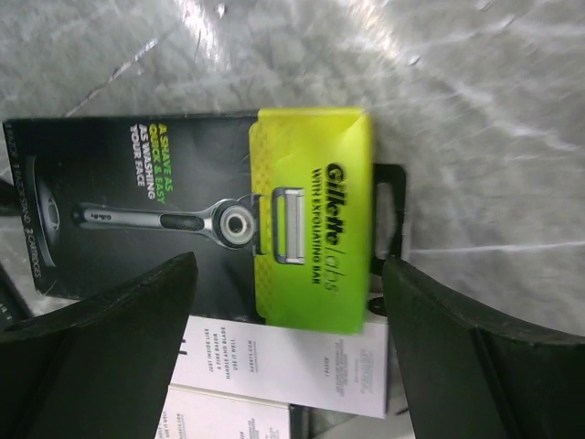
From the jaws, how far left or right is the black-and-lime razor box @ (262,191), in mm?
Left: 11 millimetres
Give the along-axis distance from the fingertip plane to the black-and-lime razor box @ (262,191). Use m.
0.027 metres
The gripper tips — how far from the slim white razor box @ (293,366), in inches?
3.0 inches
